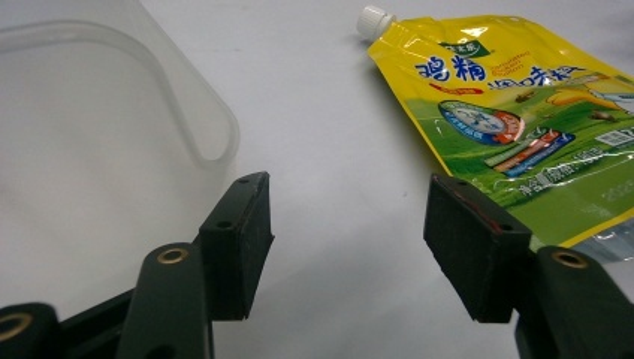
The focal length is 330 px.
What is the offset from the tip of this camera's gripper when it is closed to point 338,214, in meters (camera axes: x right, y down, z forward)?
(0.000, 0.008, 0.028)

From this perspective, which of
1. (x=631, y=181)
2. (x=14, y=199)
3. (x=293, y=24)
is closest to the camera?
(x=631, y=181)

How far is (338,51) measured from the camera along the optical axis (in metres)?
0.229

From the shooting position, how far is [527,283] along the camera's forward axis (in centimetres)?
6.6

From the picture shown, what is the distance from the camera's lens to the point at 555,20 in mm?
283

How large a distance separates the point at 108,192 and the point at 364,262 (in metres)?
0.116

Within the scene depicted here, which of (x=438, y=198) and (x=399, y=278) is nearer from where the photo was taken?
(x=438, y=198)

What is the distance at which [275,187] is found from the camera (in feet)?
0.490

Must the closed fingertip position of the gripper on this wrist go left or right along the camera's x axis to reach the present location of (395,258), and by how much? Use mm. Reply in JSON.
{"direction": "right", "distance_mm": 22}

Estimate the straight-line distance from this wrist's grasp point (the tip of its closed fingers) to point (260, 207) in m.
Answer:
0.035

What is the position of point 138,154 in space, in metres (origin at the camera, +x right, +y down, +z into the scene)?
(-0.088, -0.012, 0.158)

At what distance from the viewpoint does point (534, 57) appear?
8.42 inches

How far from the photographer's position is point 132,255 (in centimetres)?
12.6

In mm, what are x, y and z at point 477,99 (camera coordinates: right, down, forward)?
(93, -47, 188)

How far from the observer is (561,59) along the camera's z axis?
0.711 ft

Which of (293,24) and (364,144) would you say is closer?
(364,144)

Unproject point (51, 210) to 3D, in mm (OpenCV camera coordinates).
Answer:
(-113, 13, 137)

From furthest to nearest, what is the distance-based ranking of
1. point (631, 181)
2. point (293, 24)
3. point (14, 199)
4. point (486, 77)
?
point (293, 24), point (486, 77), point (14, 199), point (631, 181)

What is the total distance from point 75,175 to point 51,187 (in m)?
0.010

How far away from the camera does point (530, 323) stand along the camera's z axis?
63mm

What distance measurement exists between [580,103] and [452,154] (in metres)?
0.068

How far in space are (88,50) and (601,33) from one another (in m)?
0.396

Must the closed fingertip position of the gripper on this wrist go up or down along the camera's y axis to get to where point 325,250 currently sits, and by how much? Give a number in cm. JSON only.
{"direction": "down", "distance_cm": 2.1}

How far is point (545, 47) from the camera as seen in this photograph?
0.225m

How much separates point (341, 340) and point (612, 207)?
0.333ft

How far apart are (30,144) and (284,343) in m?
0.158
